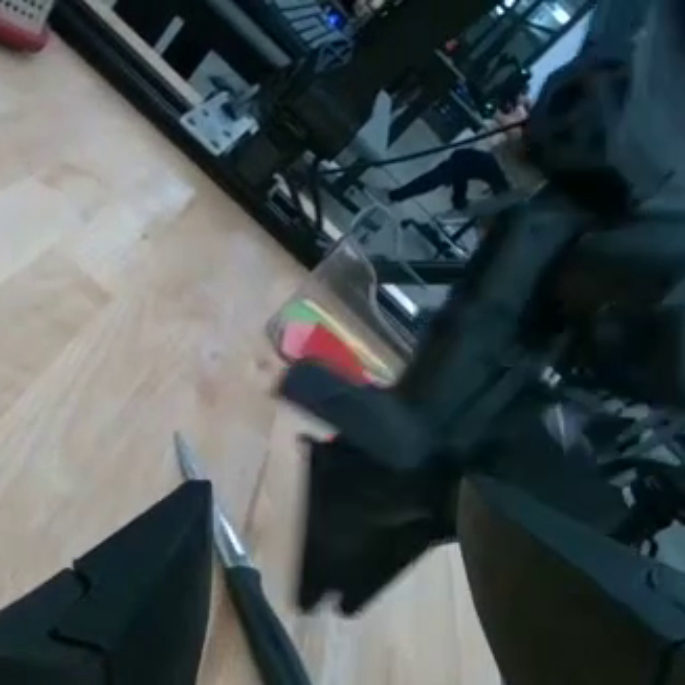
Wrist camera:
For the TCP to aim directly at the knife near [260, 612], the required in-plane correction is 1.4 centimeters to the left and 16.9 centimeters down.
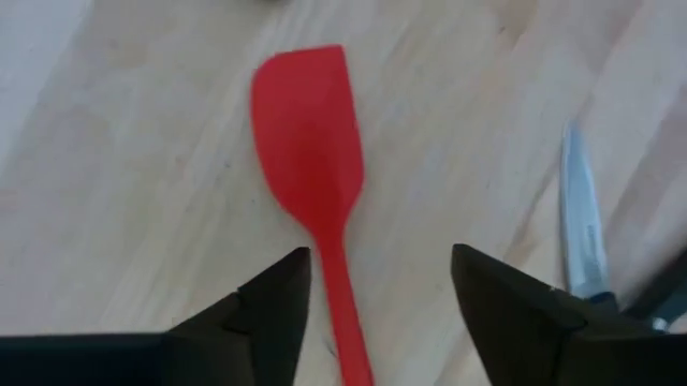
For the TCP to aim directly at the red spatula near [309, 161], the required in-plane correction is 2.4 centimeters to the left and 2.3 centimeters up.
